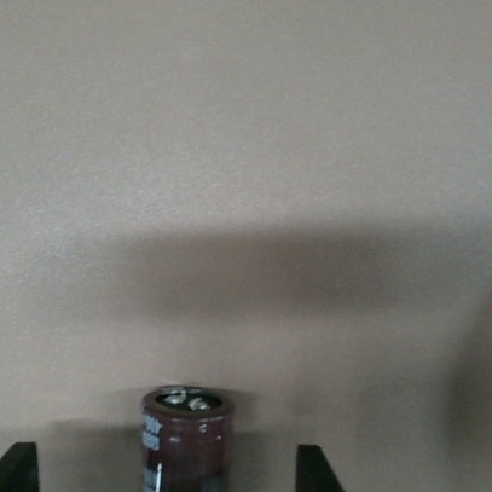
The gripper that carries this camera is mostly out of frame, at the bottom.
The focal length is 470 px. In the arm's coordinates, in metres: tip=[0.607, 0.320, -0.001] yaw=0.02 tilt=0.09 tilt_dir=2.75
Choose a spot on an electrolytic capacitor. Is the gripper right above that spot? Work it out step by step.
Electrolytic capacitor: pixel (183, 485)
Going straight down, the gripper lands at: (166, 472)
Gap right in the image ≈ 0.008 m
Gap up in the image ≈ 0.004 m
Image right, in the arm's axes = (cos(yaw), sin(yaw)) = (cos(0.02), sin(0.02)) = (1.000, 0.020)
Image up, in the arm's axes = (-sin(yaw), cos(yaw)) = (-0.020, 1.000)
Move = gap right · image right + gap up · image up = 0.008 · (1.000, 0.020) + 0.004 · (-0.020, 1.000) = (0.008, 0.004) m
New position = tip + move = (0.607, 0.320) + (0.008, 0.004) = (0.615, 0.324) m
Distance to move = √(0.008² + 0.004²) = 0.009 m
Lined up (within 0.02 m)? 0.009 < 0.02, so yes
